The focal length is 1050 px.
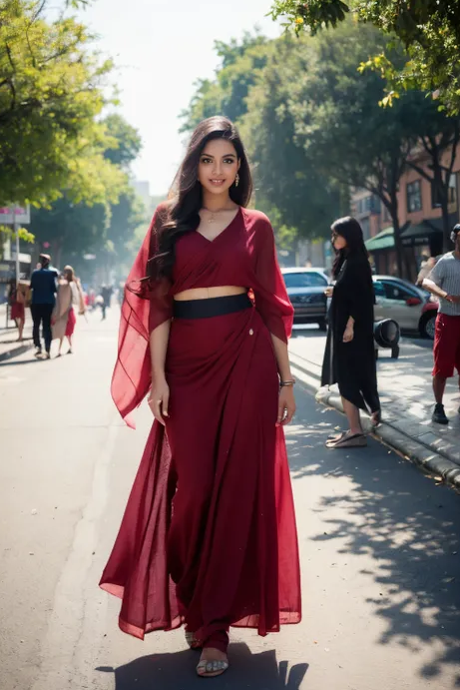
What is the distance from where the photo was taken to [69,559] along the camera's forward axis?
535cm

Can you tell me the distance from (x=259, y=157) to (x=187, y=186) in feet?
131

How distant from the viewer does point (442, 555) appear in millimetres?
5386

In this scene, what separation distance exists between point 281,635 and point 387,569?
1108 millimetres

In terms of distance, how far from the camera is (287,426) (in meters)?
10.3

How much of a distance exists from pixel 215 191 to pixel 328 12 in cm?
531

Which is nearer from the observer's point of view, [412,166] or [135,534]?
[135,534]

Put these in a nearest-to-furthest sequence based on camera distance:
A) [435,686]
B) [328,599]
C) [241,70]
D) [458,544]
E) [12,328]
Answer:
1. [435,686]
2. [328,599]
3. [458,544]
4. [12,328]
5. [241,70]

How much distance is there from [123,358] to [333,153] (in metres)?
31.7

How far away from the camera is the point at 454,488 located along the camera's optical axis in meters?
7.09

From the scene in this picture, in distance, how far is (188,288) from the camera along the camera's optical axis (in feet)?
12.9

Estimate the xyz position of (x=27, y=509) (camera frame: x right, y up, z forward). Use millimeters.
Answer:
(-1268, -1031, 6586)

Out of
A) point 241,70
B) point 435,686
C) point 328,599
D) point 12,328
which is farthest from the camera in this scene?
point 241,70

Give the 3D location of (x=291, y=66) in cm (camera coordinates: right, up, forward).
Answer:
(232, 1042, 3936)

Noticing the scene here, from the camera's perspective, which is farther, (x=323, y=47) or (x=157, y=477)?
(x=323, y=47)

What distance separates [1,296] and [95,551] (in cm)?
5772

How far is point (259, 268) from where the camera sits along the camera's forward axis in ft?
13.2

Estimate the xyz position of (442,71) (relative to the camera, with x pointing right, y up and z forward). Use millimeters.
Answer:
(1962, 2524, 9709)

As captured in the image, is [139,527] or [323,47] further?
[323,47]

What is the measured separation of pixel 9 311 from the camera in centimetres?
3258

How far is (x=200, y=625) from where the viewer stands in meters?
3.89

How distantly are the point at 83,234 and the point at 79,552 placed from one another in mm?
69840

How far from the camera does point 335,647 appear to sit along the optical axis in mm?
4042
